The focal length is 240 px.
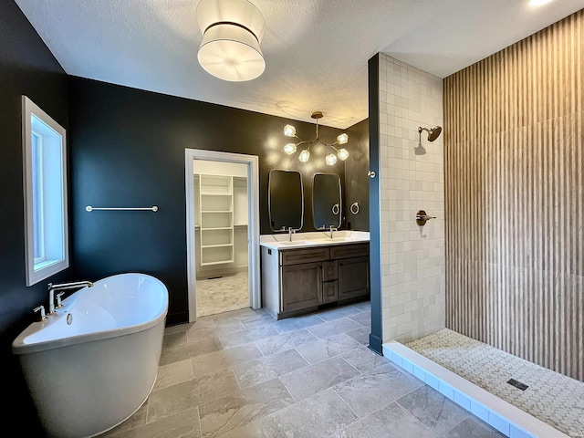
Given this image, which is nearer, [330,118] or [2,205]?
[2,205]

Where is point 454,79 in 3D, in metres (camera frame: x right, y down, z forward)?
(1.64, -1.40, 2.44)

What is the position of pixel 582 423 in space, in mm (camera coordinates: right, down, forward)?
(1648, 1162, 1370)

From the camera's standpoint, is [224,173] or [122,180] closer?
[122,180]

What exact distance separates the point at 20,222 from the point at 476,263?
3607mm

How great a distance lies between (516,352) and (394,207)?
1.57 metres

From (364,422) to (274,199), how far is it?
2.56m

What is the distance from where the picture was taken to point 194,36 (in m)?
1.87

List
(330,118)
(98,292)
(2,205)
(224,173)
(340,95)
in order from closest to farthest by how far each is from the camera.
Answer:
(2,205) < (98,292) < (340,95) < (330,118) < (224,173)

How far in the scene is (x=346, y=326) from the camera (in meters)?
2.71

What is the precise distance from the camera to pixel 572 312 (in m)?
1.73

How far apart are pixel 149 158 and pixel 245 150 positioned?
3.66ft

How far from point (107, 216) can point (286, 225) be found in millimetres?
2105

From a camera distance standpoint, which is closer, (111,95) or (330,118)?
(111,95)

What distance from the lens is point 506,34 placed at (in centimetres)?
188

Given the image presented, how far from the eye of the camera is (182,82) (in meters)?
2.54

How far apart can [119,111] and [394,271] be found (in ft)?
10.7

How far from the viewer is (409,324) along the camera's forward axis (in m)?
2.31

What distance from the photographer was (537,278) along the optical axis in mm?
1911

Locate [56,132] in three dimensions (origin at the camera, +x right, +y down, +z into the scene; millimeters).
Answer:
(-2073, -758, 2123)

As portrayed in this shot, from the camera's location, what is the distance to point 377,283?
2.19m

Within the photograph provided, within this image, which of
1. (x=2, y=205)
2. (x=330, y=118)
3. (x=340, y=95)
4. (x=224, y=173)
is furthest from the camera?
(x=224, y=173)

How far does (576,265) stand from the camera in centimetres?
171
